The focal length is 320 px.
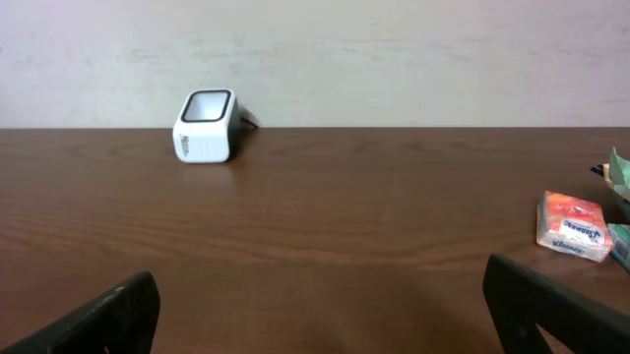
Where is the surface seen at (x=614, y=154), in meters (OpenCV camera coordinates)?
(0.299, -0.021, 0.313)

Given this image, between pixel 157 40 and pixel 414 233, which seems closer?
pixel 414 233

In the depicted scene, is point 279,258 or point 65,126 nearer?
point 279,258

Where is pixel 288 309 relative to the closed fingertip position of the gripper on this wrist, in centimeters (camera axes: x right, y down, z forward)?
(-2.0, 8.2, 18.4)

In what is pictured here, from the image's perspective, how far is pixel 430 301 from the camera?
279mm

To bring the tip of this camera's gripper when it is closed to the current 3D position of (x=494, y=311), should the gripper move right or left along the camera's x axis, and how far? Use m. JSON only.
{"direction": "right", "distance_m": 0.050}

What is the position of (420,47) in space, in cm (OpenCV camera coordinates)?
(18.0, -21.3, 52.7)

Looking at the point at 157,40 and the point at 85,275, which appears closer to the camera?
the point at 85,275

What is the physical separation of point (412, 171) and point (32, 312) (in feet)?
1.500

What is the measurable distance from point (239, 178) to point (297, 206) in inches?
4.52

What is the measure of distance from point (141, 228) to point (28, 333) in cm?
13.8

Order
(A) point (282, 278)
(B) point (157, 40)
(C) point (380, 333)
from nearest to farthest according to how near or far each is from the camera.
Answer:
1. (C) point (380, 333)
2. (A) point (282, 278)
3. (B) point (157, 40)

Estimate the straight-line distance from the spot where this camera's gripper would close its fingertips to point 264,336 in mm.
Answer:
193

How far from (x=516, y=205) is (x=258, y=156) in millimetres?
373

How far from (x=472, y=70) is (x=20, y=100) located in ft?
2.968

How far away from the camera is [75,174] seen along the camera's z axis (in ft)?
1.664

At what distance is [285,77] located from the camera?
1.900 ft

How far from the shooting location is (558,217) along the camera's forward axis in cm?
32.1

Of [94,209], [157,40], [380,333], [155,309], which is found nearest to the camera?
[155,309]

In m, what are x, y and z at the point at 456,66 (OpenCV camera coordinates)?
(0.243, -0.184, 0.535)

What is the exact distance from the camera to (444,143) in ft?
1.769

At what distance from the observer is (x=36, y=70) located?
0.633 metres

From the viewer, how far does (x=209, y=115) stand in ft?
1.676

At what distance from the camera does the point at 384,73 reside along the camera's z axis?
0.555 metres

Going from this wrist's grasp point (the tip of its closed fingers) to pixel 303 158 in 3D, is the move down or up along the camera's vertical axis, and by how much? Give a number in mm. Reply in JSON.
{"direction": "up", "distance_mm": 62}

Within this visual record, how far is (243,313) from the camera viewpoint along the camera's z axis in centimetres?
27.8

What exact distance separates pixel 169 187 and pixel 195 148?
7.6 cm
